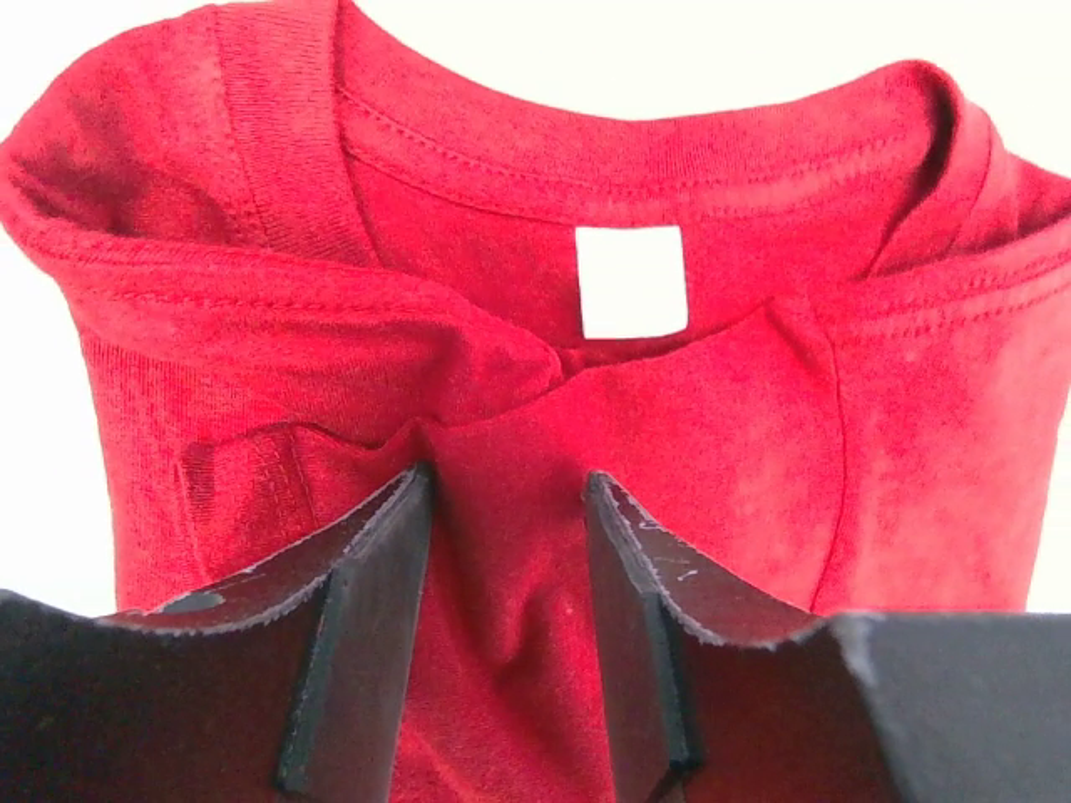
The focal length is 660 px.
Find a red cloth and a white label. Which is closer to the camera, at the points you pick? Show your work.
Red cloth: at (303, 233), depth ≈ 13.9 cm
White label: at (633, 293), depth ≈ 16.4 cm
Depths: 13.9 < 16.4
Answer: red cloth
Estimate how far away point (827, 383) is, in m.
0.174
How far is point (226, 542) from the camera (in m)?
0.142
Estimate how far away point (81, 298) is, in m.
0.125
